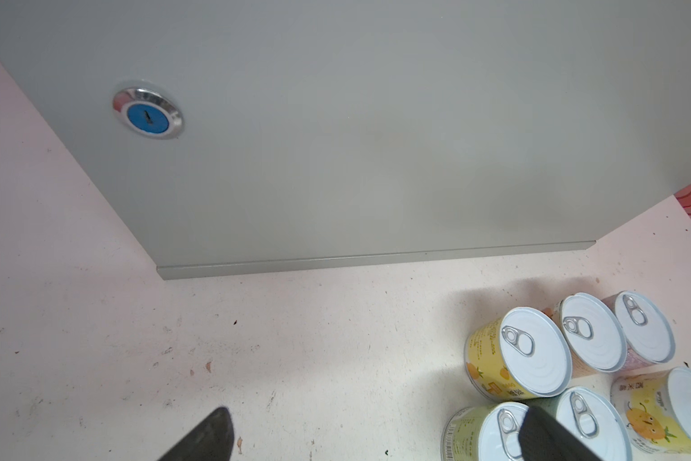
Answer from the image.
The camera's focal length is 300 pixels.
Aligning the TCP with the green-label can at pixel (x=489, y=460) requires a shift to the right.
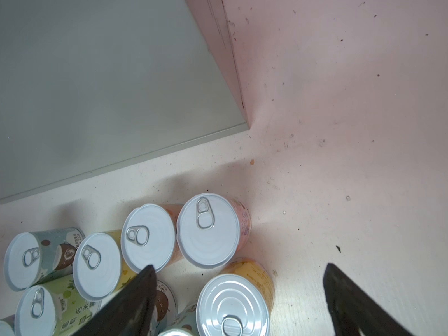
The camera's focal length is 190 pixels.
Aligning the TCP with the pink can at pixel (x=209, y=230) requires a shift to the left.
